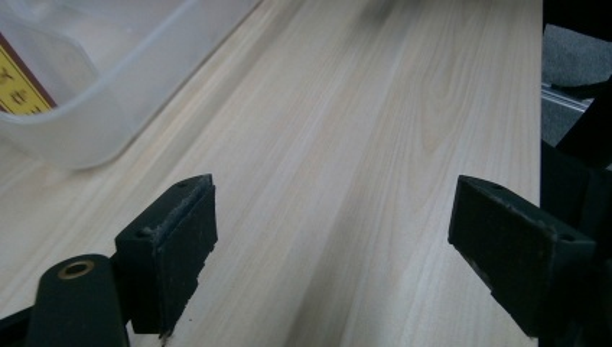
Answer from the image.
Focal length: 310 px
Measured from the camera, the farther of the spot at pixel column 279, row 240 and the spot at pixel column 589, row 206 is the spot at pixel column 589, row 206.
In the comparison between the spot at pixel column 557, row 201 and the spot at pixel column 517, row 203, the closer to the camera is the spot at pixel column 517, row 203.
Comparing the spot at pixel column 546, row 289 with the spot at pixel column 113, row 90, the object at greater depth is the spot at pixel column 113, row 90.
From the lens, the spot at pixel column 563, row 269 is about 6.4cm away.
